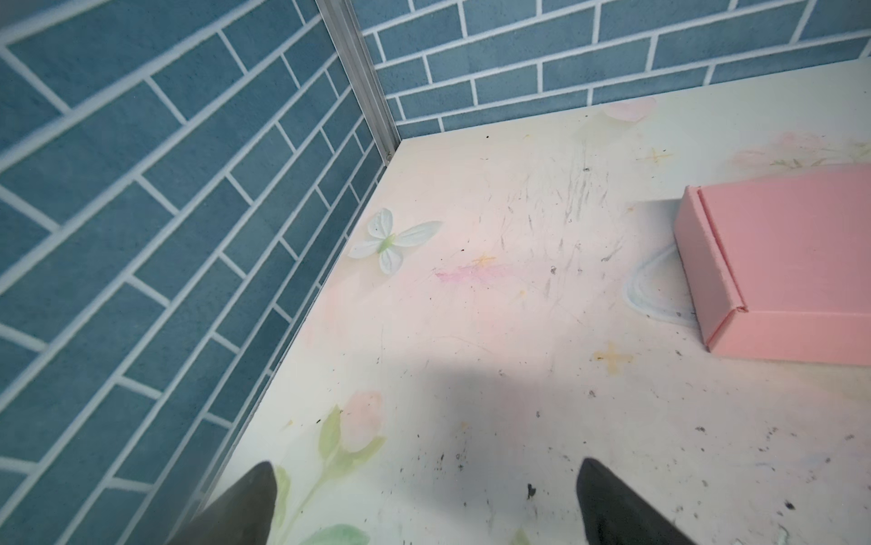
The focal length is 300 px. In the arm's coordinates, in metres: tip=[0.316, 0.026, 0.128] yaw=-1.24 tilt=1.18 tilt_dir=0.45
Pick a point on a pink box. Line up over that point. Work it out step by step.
Pink box: pixel (772, 239)
Spot straight below the gripper: (477, 521)
Error right in the image ~ 0.199 m
Error up in the image ~ 0.119 m
Image right, in the arm's axes = (cos(yaw), sin(yaw)) = (cos(-1.24), sin(-1.24)) = (0.325, -0.946)
Image up, in the arm's axes = (-sin(yaw), cos(yaw)) = (0.946, 0.325)
Move = error right * image right + error up * image up = 0.199 * (0.325, -0.946) + 0.119 * (0.946, 0.325) = (0.177, -0.150) m
Target = tip + move = (0.316, 0.026) + (0.177, -0.150) = (0.493, -0.124) m
Length of the move = sqrt(0.177**2 + (-0.150)**2) = 0.232 m
Lined up before the move (within 0.02 m)? 0.232 >= 0.02, so no
